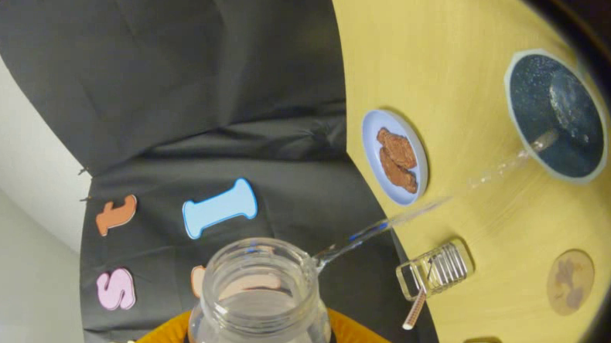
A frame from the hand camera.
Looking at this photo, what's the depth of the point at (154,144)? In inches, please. 50.9 in
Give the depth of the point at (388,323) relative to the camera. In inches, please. 21.5 in
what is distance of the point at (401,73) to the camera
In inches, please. 15.5 in
